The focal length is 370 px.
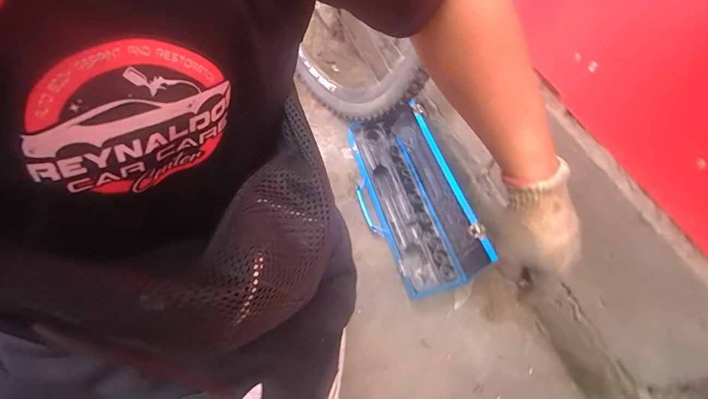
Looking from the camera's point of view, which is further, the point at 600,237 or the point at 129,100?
the point at 600,237

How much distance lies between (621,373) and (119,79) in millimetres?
691

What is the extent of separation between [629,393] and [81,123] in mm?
707

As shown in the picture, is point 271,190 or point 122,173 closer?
point 122,173

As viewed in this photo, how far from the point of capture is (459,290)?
28.61 inches

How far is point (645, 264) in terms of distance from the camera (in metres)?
0.478

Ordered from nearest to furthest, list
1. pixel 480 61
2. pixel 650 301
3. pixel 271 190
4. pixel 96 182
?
pixel 96 182
pixel 271 190
pixel 480 61
pixel 650 301

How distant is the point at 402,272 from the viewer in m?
0.718

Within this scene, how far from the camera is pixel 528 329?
2.231 ft

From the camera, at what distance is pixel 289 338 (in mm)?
327

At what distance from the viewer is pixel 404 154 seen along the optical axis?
856mm

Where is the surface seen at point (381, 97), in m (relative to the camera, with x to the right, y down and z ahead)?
(0.055, -0.206, 0.754)

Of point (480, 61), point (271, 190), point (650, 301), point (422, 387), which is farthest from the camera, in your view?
point (422, 387)

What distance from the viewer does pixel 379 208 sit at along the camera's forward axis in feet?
2.617

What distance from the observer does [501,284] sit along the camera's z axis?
28.30 inches

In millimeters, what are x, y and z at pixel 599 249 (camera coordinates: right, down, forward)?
(346, 71, 532)

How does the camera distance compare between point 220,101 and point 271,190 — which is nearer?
point 220,101

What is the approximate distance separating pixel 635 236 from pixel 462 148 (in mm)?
352

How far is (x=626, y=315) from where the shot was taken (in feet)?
1.718

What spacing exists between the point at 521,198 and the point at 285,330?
25.7 centimetres

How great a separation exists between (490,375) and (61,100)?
712 mm

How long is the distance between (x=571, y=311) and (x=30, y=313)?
67.3 cm

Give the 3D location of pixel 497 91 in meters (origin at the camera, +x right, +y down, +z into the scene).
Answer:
(0.125, -0.095, 0.328)
